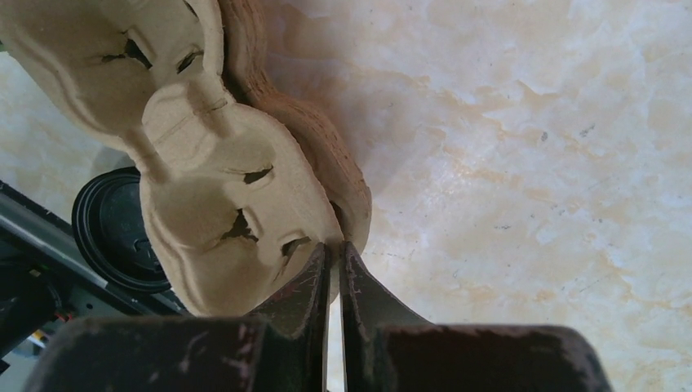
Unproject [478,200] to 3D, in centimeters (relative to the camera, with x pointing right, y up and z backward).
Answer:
(9.4, -0.1, -25.1)

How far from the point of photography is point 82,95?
0.17m

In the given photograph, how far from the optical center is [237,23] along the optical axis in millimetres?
156

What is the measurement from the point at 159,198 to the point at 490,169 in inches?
8.10

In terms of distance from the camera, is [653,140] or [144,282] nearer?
[653,140]

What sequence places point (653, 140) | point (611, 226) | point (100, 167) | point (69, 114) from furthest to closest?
1. point (100, 167)
2. point (611, 226)
3. point (653, 140)
4. point (69, 114)

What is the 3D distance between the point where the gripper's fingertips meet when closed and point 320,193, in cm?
2.4

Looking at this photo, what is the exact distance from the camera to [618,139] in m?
0.23

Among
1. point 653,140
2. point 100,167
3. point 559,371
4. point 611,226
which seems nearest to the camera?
point 559,371

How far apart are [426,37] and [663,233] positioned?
21.8 cm

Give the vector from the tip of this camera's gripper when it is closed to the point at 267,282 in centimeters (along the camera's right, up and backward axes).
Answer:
(-4.2, -2.9, -5.6)

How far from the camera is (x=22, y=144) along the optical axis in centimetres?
27.1

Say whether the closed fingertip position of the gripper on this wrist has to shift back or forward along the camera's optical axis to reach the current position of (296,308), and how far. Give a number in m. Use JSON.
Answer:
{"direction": "back", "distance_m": 0.069}

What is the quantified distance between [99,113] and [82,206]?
111 millimetres

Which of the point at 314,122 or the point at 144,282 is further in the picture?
the point at 144,282

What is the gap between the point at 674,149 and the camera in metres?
0.22

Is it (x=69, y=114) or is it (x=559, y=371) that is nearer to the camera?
(x=559, y=371)

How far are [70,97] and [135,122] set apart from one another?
29 millimetres

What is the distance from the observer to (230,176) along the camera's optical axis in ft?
0.65

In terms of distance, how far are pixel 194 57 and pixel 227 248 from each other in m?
0.11

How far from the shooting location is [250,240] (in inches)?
8.46

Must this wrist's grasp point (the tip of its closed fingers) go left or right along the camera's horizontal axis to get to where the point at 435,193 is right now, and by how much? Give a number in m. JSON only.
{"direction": "right", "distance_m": 0.067}

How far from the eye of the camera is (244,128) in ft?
0.54

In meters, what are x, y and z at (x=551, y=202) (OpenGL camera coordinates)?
(0.144, -0.003, -0.246)

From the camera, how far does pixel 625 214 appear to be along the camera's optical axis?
244 mm

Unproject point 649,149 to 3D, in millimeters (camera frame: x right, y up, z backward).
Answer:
(196, 31, -225)

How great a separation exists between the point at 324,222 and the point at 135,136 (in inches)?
4.31
